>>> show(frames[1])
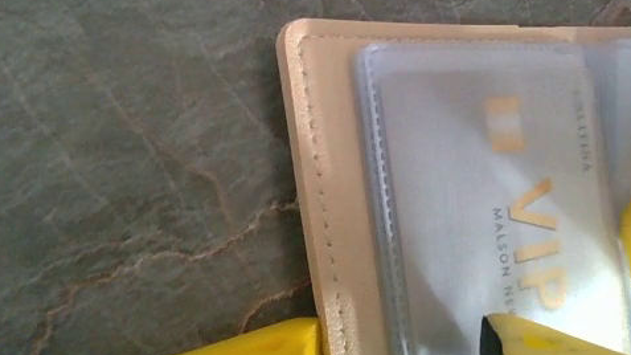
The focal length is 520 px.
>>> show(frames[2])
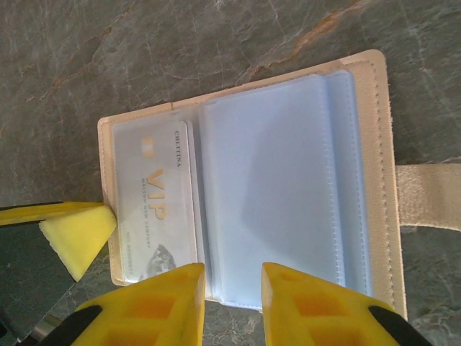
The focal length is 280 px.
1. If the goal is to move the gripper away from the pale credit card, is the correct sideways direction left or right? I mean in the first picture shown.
left
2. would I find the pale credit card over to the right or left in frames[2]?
left
